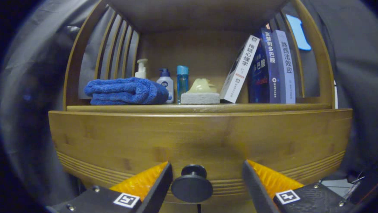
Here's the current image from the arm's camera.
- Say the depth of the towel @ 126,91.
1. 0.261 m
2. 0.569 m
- 1
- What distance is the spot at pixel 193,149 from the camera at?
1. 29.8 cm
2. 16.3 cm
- 2
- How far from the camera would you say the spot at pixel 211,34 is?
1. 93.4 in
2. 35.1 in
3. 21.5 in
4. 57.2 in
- 3
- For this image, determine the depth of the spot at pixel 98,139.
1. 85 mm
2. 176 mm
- 2
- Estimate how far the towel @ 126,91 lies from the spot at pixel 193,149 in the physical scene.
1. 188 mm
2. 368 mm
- 1
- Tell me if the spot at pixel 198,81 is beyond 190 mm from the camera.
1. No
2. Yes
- 2
